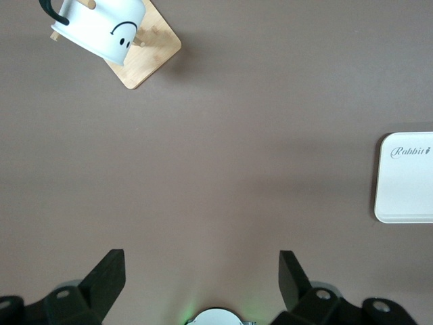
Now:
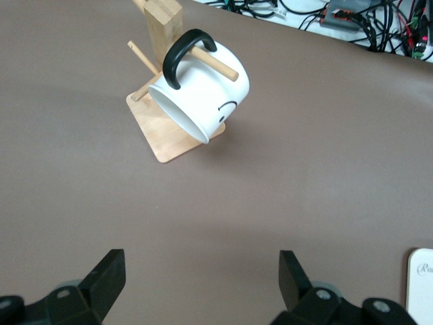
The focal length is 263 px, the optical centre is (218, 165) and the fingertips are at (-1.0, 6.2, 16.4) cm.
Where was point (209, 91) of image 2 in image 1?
[94, 19]
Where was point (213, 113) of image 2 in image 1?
[107, 38]
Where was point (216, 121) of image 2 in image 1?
[117, 44]
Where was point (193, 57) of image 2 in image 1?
out of view
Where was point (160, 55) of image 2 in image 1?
out of view
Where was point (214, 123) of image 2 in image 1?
[114, 47]
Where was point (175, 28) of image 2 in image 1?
out of view
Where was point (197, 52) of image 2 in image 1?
out of view
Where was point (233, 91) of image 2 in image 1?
[117, 12]
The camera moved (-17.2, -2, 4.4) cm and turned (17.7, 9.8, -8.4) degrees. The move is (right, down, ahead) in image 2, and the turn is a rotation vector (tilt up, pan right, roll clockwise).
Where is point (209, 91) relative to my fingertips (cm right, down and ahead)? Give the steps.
In image 1: (94, 19)
Lens distortion: small
With the camera's turn undone = (94, 19) rotated by (-17.7, -9.8, 8.4) degrees = (71, 86)
Shift in x = 71 - 209 = -138 px
Pixels from centre = 71 - 218 = -147 px
Depth = (focal length × move right - pixels from centre × move ahead) / shift = (263 × (-17.2) - (-147) × 4.4) / (-138) = (-4523.6 - (-646.8)) / (-138) = -3876.8 / (-138) = 28.1 cm
Right of the camera = (x - centre x) × depth / focal length = (209 - 218) × 28.1 / 263 = -1.0 cm
Down from the camera = (y - centre y) × depth / focal length = (91 - 165) × 28.1 / 263 = -7.9 cm
Offset = (right, down, depth) - fingertips = (-1.0, -7.9, 28.1) - (-1.0, 6.2, 16.4) = (0.0, -14.1, 11.7) cm
Between the fingers? no
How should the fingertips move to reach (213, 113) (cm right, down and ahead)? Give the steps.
In image 1: (107, 38)
Lens distortion: small
With the camera's turn undone = (107, 38) rotated by (-17.7, -9.8, 8.4) degrees = (79, 104)
Shift in x = 79 - 213 = -134 px
Pixels from centre = 79 - 218 = -139 px
Depth = (focal length × move right - pixels from centre × move ahead) / shift = (263 × (-17.2) - (-139) × 4.4) / (-134) = (-4523.6 - (-611.6)) / (-134) = -3912 / (-134) = 29.2 cm
Right of the camera = (x - centre x) × depth / focal length = (213 - 218) × 29.2 / 263 = -0.6 cm
Down from the camera = (y - centre y) × depth / focal length = (113 - 165) × 29.2 / 263 = -5.8 cm
Offset = (right, down, depth) - fingertips = (-0.6, -5.8, 29.2) - (-1.0, 6.2, 16.4) = (0.4, -12.0, 12.8) cm
Between the fingers? no
